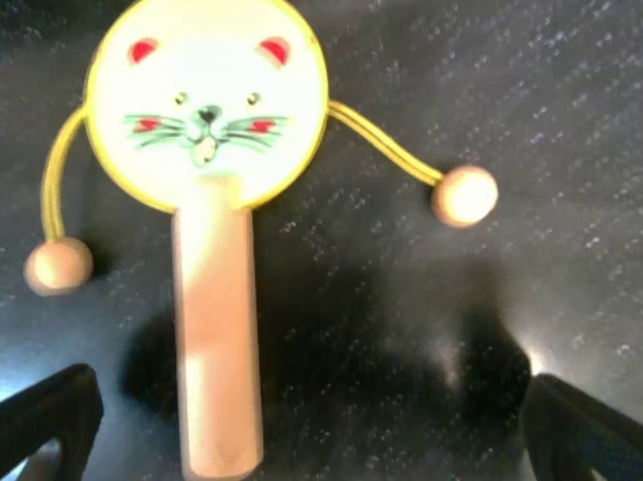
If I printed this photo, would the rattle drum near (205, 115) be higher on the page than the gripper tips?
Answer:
Yes.
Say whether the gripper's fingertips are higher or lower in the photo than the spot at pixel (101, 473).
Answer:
The gripper's fingertips are higher in the photo.
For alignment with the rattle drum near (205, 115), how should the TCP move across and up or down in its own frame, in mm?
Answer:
The alignment correction needed for the rattle drum near (205, 115) in the gripper frame is 19 mm to the left and 56 mm up.
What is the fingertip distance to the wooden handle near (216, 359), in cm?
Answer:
The fingertips are 3 cm from the wooden handle near (216, 359).
